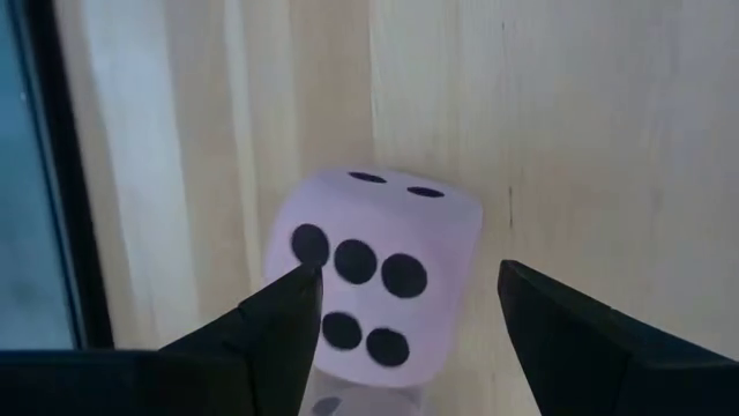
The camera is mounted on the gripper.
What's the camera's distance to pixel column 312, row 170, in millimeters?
About 232 mm.

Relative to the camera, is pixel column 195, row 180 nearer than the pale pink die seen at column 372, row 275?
No

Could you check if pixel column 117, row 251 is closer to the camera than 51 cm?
Yes

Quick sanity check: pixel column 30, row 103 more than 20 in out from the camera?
No

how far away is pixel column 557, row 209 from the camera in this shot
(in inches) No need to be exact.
Depth: 7 in.

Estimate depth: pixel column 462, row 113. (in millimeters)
I'd estimate 197 mm.

